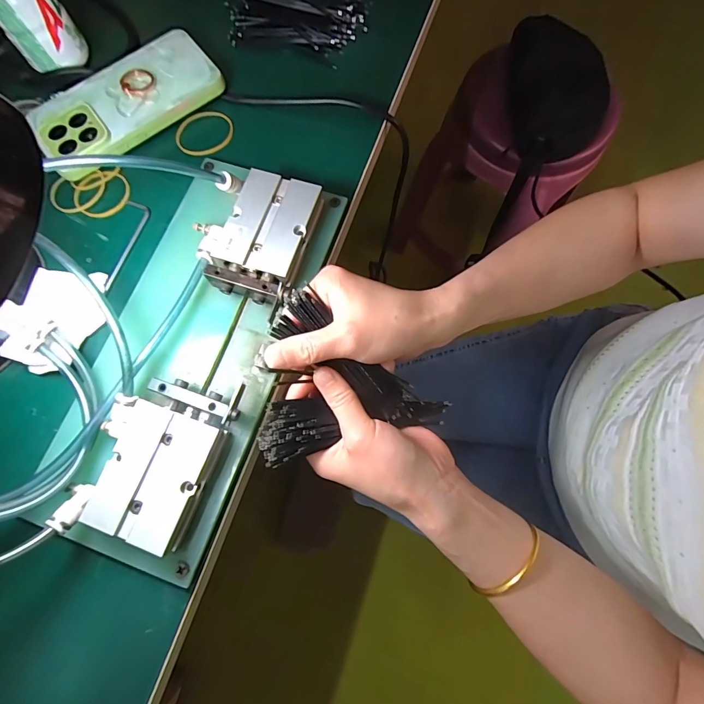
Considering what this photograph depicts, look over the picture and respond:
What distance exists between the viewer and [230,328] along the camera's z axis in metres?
0.271

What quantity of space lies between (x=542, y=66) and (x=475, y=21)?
1.028 m

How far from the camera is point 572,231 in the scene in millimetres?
288

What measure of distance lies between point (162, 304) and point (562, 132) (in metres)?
0.700

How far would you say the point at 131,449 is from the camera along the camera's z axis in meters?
0.231

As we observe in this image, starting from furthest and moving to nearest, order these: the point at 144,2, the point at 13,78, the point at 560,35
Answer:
the point at 560,35 > the point at 144,2 > the point at 13,78

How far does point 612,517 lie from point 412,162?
59.84 inches

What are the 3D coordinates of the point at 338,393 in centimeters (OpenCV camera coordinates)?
(-0.9, 2.7, 24.6)

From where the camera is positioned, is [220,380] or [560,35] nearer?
[220,380]

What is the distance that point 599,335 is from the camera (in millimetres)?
428

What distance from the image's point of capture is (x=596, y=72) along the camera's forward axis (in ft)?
2.156

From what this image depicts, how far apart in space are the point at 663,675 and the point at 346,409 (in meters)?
0.249

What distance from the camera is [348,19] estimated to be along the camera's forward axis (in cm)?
34.1

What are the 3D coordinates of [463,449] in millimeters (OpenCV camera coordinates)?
(150, 132, 524)

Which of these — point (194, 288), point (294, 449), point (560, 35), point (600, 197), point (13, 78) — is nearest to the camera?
point (294, 449)

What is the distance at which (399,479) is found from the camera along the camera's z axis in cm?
23.0

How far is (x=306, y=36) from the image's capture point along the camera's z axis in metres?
0.343

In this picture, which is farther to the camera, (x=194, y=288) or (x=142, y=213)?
(x=142, y=213)

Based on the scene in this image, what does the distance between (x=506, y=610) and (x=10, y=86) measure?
566mm

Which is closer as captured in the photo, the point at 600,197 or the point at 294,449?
the point at 294,449

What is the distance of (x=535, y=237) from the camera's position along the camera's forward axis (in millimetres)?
287

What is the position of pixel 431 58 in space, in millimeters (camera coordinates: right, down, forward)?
(286, -1056, 1394)

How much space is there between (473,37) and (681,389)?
5.459ft
